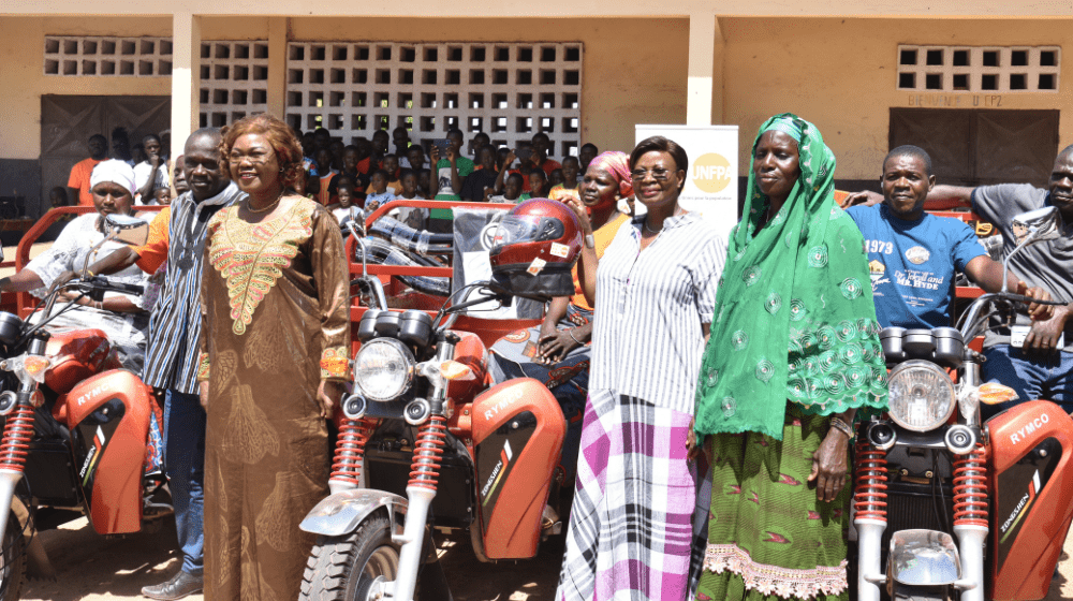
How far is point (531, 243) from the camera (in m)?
2.914
